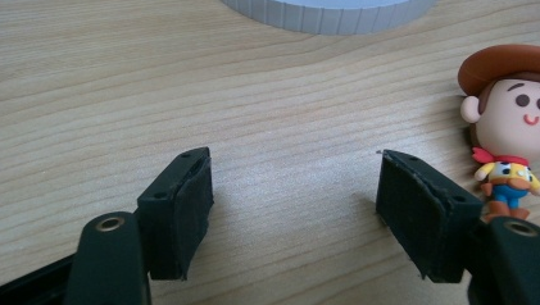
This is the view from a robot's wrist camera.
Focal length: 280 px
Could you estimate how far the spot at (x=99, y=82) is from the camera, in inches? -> Approximately 5.3 in.
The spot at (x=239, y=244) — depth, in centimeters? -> Approximately 9.8 cm.
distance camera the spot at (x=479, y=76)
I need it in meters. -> Approximately 0.118 m.
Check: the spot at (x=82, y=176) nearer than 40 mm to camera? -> Nope.
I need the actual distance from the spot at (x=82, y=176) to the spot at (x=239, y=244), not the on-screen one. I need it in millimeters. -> Approximately 69 mm.
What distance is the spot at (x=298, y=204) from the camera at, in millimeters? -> Approximately 106 mm.
